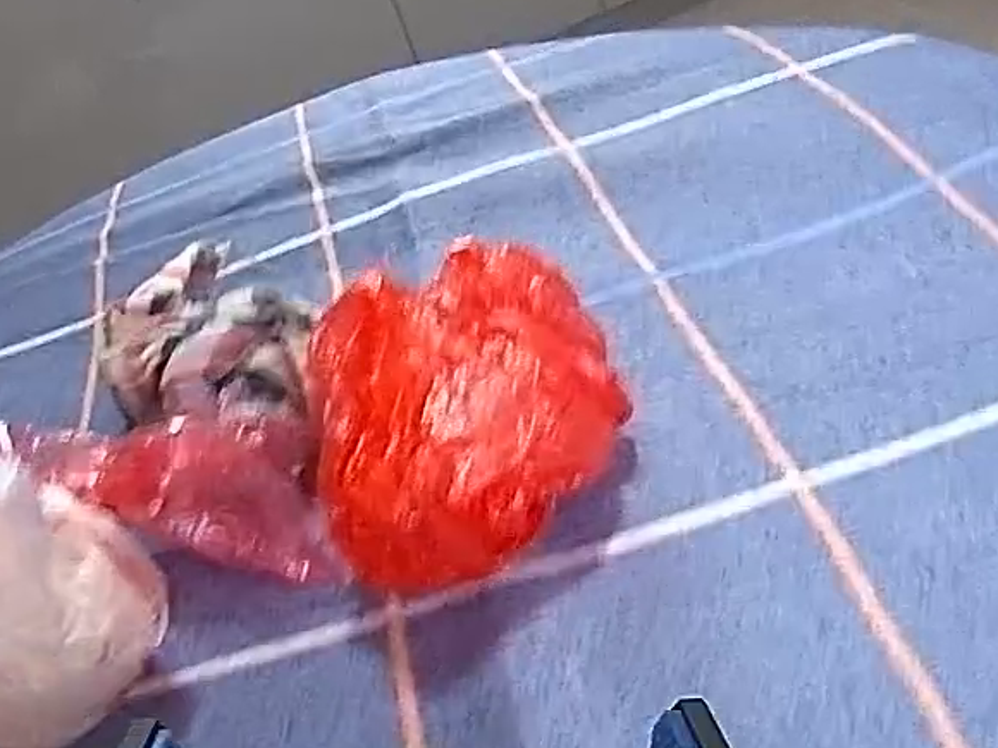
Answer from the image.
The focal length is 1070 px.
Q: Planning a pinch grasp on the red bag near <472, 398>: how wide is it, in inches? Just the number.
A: 2.6
